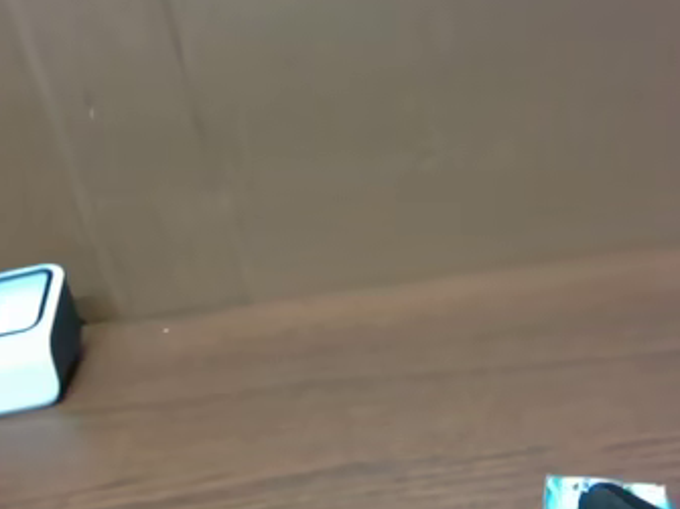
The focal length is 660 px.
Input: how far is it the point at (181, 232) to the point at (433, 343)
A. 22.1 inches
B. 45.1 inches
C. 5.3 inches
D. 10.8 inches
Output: D.
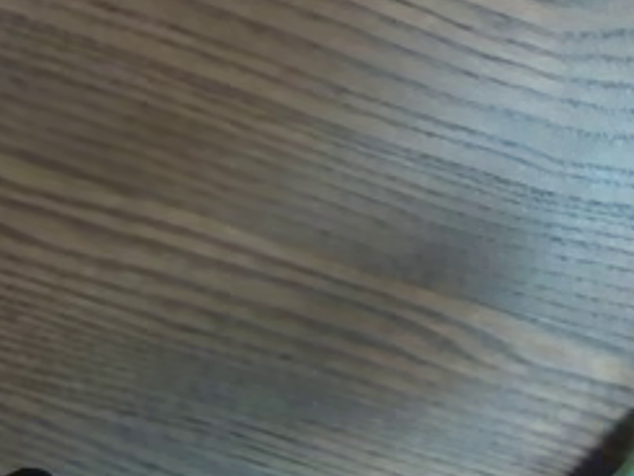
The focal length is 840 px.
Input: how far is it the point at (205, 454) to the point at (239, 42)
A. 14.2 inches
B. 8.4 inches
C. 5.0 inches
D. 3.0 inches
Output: C.
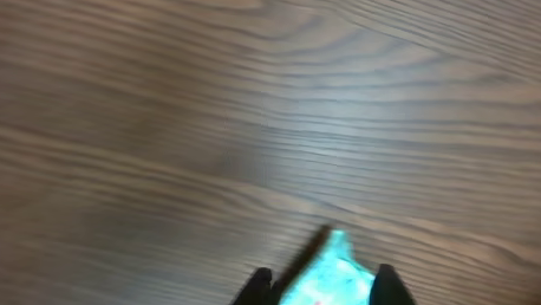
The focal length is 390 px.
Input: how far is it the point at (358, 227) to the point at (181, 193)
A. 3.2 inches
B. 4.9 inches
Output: B.
